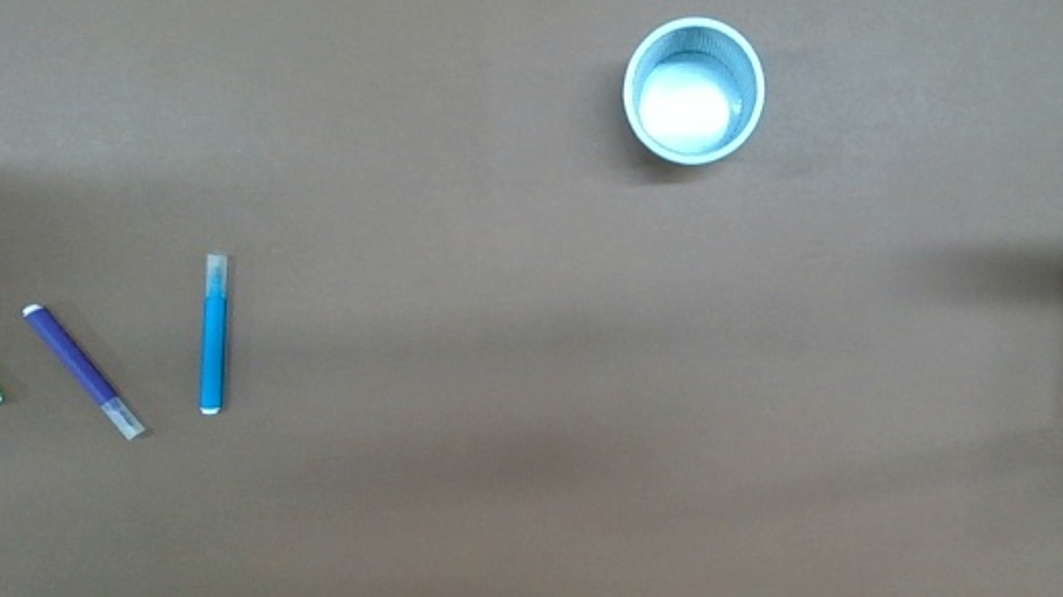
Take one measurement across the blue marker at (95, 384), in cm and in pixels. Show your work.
Physical size ≈ 13.3 cm
Endpoints: (29, 304), (138, 436)
Size in pixels = √((138 - 29)² + (436 - 304)²) = 171 px
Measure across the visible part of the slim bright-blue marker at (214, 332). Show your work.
Physical size ≈ 12.9 cm
Endpoints: (210, 414), (219, 256)
Size in pixels = √((219 - 210)² + (414 - 256)²) = 158 px
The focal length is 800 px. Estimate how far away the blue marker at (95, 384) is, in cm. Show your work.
Distance from the camera = focal length · physical size / size in pixels = 800 · 13.3 / 171 = 62.2 cm
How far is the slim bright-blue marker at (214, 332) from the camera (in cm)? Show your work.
Distance from the camera = focal length · physical size / size in pixels = 800 · 12.9 / 158 = 65.3 cm
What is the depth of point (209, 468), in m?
0.67
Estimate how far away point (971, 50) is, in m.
0.58
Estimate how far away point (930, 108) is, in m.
0.59
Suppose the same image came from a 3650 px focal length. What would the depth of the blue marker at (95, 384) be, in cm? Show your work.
Distance from the camera = focal length · physical size / size in pixels = 3650 · 13.3 / 171 = 283.9 cm
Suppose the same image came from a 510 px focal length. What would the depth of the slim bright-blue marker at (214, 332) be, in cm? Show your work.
Distance from the camera = focal length · physical size / size in pixels = 510 · 12.9 / 158 = 41.6 cm
